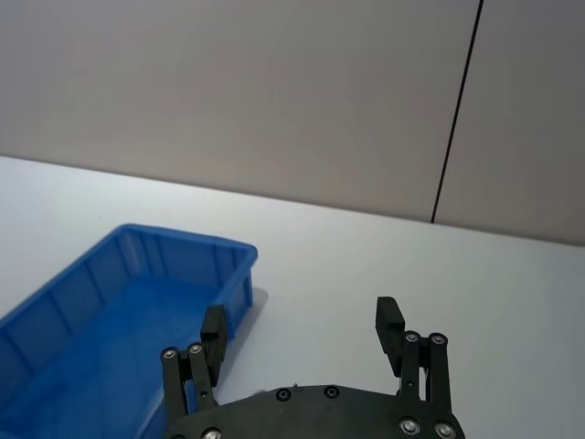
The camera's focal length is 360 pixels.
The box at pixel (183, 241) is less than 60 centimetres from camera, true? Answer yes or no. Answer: Yes.
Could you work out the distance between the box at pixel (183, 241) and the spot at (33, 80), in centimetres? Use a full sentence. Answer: The segment joining the box at pixel (183, 241) and the spot at (33, 80) has a length of 53.8 centimetres.
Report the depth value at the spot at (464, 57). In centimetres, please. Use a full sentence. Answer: Along the camera's viewing axis, the spot at (464, 57) is 42.6 centimetres out.
